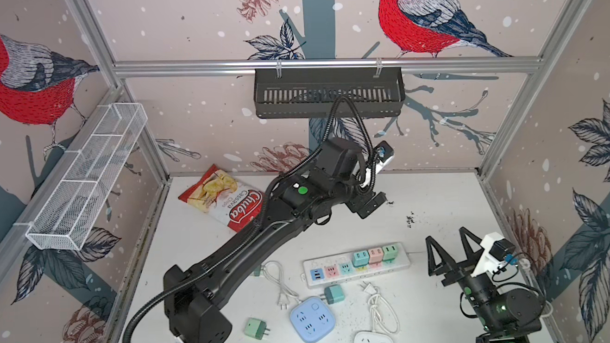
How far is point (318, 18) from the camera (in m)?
0.880
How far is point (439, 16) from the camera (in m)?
0.877
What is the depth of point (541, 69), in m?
0.935
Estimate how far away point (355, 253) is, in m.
0.933
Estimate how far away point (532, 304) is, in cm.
56.7
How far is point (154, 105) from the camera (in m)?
1.072
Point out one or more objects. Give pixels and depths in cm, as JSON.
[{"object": "pink plug adapter", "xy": [376, 254], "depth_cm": 93.6}, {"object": "white wire mesh shelf", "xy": [65, 223], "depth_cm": 70.6}, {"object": "blue square socket cube", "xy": [313, 320], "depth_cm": 86.3}, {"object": "white cable of blue cube", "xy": [280, 285], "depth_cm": 94.8}]
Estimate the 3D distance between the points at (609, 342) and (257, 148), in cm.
109.3
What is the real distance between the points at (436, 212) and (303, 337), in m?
0.597
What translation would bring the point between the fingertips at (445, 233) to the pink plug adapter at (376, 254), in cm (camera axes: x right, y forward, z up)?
-10.6, 20.9, -7.9
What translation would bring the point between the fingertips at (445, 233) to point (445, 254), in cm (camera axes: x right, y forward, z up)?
-2.8, -6.9, -3.4
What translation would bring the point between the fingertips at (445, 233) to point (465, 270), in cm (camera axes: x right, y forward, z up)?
0.3, -8.4, -6.2
